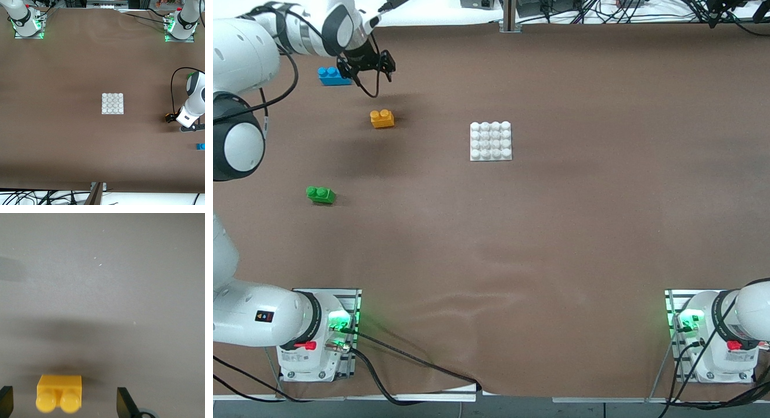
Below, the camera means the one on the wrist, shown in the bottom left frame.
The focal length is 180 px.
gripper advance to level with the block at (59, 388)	8.2 centimetres
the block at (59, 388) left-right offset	1.4 centimetres left
